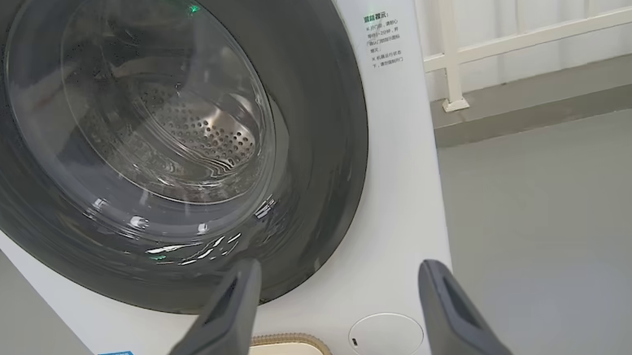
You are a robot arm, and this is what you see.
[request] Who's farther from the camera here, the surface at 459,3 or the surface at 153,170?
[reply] The surface at 459,3
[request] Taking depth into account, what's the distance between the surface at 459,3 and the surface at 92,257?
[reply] About 106.6 cm
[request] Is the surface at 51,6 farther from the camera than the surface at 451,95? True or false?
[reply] False
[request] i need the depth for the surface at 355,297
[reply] About 51.0 cm
